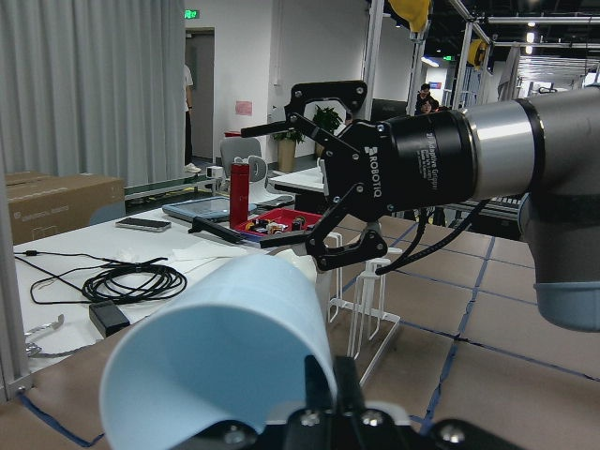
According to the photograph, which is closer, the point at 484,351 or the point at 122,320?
the point at 484,351

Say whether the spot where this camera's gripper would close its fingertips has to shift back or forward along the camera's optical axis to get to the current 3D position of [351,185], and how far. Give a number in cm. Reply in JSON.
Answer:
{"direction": "forward", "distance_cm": 17.8}

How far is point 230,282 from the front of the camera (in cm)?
15.8

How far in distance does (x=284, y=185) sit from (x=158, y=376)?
7.155 ft

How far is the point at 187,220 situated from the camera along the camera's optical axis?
1.496m

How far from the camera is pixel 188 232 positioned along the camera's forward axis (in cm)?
141.3

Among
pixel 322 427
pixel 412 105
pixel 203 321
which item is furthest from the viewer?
pixel 412 105

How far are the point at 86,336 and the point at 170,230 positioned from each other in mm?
638

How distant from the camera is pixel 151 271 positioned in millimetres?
1086

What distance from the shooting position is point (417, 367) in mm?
659

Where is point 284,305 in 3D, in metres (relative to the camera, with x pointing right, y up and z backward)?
(-0.006, -0.027, -0.148)

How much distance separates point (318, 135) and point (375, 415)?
0.250 m

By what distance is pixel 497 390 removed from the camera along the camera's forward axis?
2.026 ft

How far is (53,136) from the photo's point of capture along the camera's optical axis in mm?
3552

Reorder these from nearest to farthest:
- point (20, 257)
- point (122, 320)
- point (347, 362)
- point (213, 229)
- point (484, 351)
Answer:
1. point (347, 362)
2. point (484, 351)
3. point (122, 320)
4. point (20, 257)
5. point (213, 229)

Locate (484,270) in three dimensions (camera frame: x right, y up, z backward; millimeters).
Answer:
(445, -107, -1065)

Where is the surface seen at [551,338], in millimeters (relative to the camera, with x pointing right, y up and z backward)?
(442, -199, -770)

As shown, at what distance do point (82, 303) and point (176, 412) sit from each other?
2.874 feet

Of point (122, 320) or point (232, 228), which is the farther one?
point (232, 228)

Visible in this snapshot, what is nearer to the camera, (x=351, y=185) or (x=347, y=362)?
(x=347, y=362)

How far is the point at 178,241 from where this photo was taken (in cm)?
132.3

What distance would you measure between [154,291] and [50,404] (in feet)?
1.500

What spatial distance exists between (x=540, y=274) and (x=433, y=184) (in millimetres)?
130

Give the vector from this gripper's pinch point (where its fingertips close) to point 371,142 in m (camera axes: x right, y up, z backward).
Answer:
(0.040, 0.121, -0.171)

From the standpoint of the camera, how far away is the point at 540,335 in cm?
77.8

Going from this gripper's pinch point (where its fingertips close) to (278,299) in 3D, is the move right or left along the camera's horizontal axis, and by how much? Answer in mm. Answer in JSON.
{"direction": "left", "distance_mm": 21}

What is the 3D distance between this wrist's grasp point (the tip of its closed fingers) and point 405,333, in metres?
0.627
